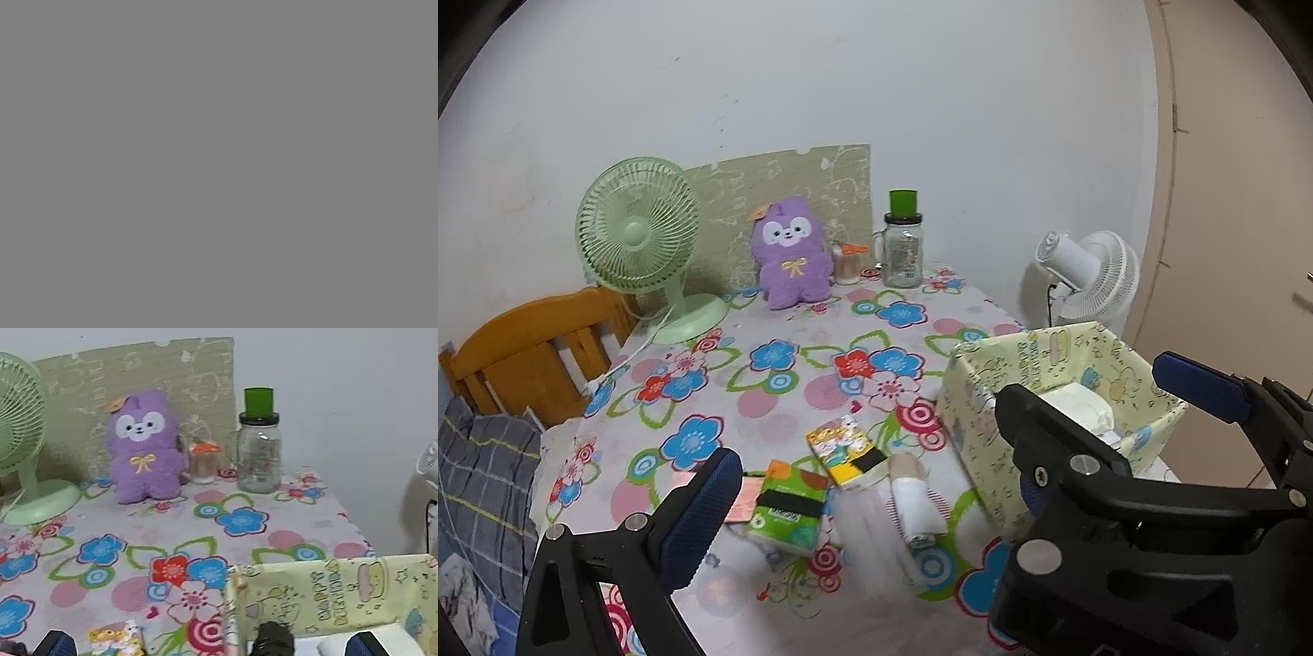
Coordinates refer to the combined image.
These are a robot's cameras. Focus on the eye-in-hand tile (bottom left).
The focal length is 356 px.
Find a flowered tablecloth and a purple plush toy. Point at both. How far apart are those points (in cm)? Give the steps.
Flowered tablecloth: pixel (121, 587), depth ≈ 43.4 cm
Purple plush toy: pixel (147, 446), depth ≈ 61.2 cm
Offset in the image plane ≈ 22.5 cm
Depth offset = 61.2 - 43.4 = 17.8 cm
Total distance = sqrt(offset in the image plane^2 + depth offset^2) = sqrt(22.5^2 + 17.8^2) = 28.7 cm
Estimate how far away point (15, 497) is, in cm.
66.3
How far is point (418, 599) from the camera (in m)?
0.294
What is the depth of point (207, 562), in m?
0.469
